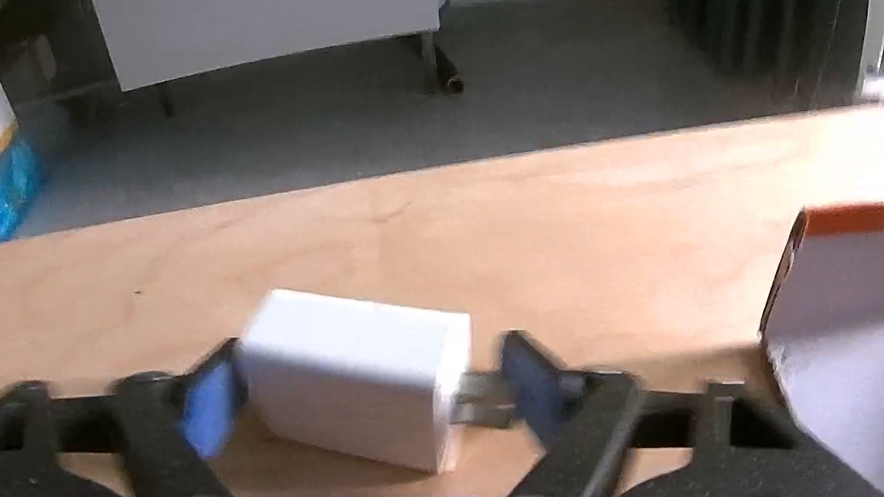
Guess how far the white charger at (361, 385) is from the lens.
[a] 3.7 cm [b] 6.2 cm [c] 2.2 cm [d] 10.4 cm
d

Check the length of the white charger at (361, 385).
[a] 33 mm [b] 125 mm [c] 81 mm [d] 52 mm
d

